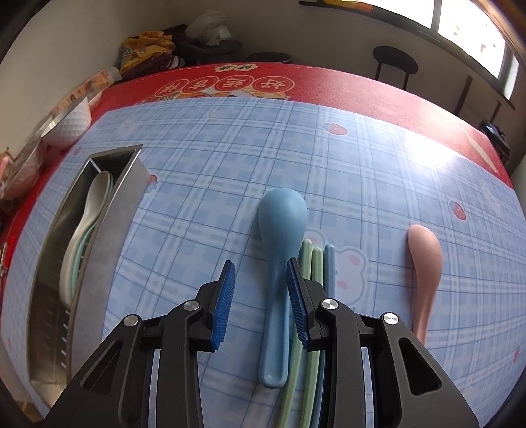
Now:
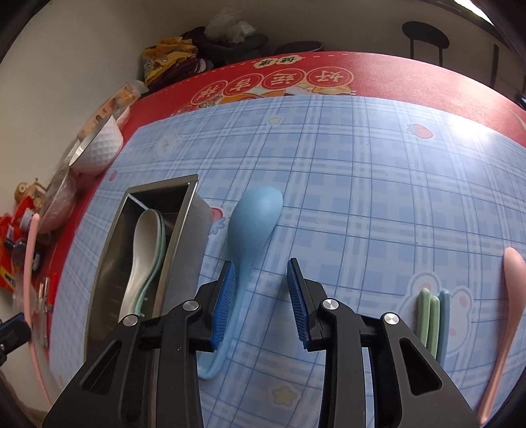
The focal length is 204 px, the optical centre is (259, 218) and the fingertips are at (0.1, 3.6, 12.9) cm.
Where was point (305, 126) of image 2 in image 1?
[235, 120]
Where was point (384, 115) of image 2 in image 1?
[305, 115]
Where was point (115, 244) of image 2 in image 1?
[71, 201]
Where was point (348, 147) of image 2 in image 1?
[263, 137]
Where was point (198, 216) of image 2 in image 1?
[137, 175]
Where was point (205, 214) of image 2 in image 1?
[143, 176]
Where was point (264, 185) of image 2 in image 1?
[192, 160]
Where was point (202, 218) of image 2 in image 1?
[141, 179]
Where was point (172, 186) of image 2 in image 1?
[123, 152]
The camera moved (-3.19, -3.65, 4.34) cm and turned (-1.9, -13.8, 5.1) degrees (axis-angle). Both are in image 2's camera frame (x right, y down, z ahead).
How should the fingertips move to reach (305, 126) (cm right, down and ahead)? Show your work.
Same point in image 1: (235, 120)
Lens distortion: too large to triangulate
Estimated depth ≈ 18.8 cm
Right of the camera ≈ 4.6 cm
Down from the camera ≈ -9.4 cm
Offset = (right, down, depth) - fingertips = (4.6, -9.4, 18.8) - (0.1, 3.6, 12.9) = (4.5, -13.0, 5.9) cm
Between the fingers? no
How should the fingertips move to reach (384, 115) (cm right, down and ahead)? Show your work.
Same point in image 1: (305, 115)
Lens distortion: too large to triangulate
Estimated depth ≈ 16.5 cm
Right of the camera ≈ 13.3 cm
Down from the camera ≈ -11.0 cm
Offset = (right, down, depth) - fingertips = (13.3, -11.0, 16.5) - (0.1, 3.6, 12.9) = (13.2, -14.6, 3.6) cm
Between the fingers? no
